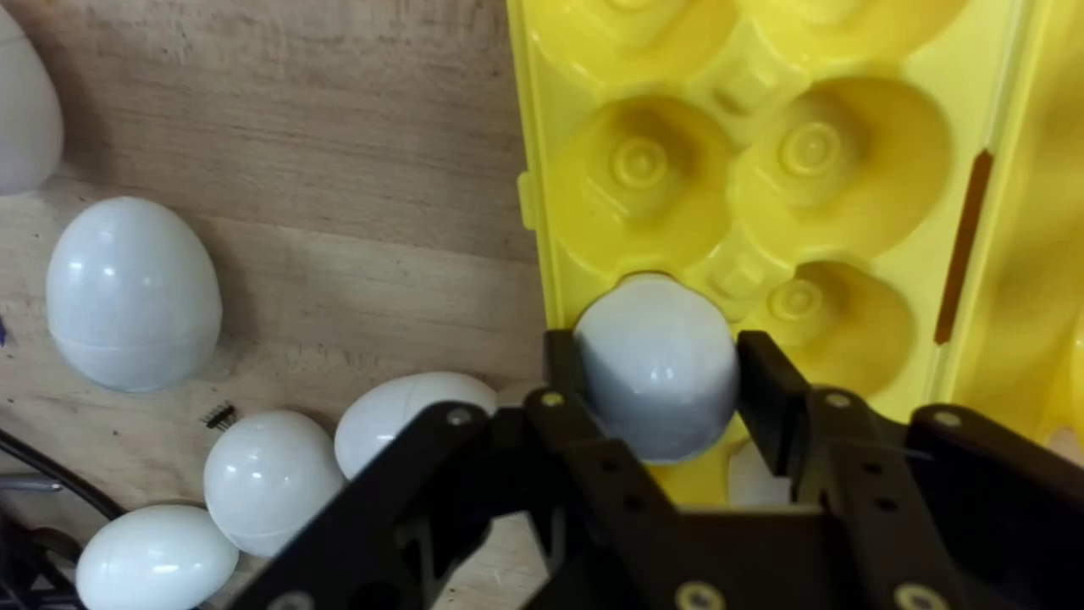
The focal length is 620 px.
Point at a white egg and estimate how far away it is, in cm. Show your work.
Pixel: (133, 299)
Endpoints: (134, 198), (134, 390)
Apparent size = 390 - 198 = 192 px
Actual size ≈ 5.8 cm
Depth = focal length * actual size / apparent size = 620 * 5.8 / 192 = 18.7 cm
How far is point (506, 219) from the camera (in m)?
0.192
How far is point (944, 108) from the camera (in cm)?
13.5
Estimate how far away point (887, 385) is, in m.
0.167
